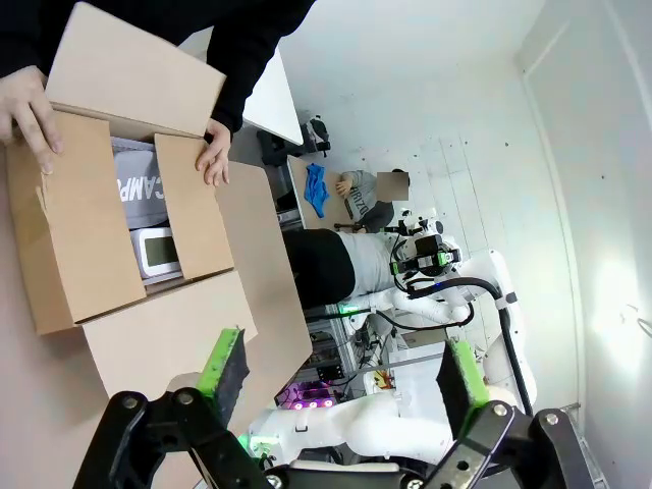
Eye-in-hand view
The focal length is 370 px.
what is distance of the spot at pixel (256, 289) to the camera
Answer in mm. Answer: It's about 895 mm away.
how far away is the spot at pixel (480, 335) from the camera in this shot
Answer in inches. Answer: Close to 132.4 in.
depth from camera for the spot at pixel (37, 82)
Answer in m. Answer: Somewhere near 0.276 m.
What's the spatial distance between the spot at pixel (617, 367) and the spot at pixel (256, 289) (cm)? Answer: approx 299.2 cm
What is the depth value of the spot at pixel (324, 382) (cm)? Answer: About 213.0 cm.
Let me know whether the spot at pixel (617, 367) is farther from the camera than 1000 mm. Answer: Yes.
